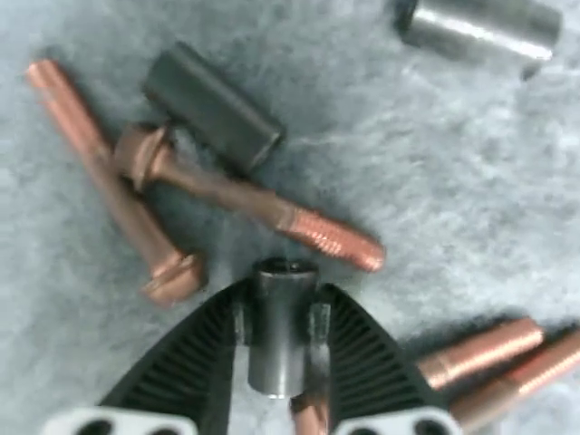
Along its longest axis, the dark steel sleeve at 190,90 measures 0.037m.
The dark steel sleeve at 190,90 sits 0.106m from the camera.
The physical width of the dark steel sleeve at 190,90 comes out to 0.016m.
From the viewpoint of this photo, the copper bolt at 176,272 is 0.115m away.
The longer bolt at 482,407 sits 0.119m from the camera.
